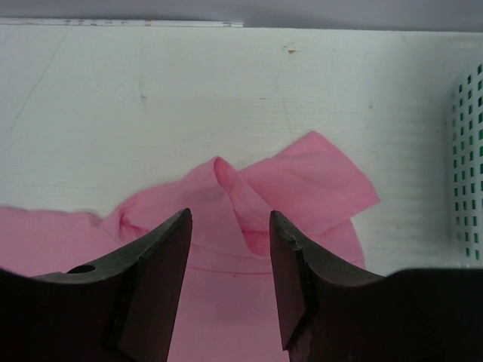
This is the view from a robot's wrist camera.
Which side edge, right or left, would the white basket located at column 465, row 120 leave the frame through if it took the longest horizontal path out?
left
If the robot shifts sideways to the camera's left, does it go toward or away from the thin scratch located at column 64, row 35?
toward
